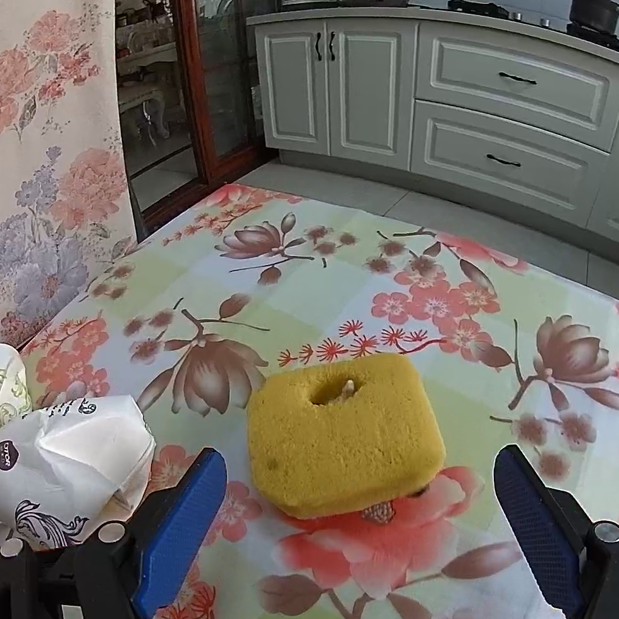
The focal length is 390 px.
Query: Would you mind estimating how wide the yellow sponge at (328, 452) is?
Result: about 6.6cm
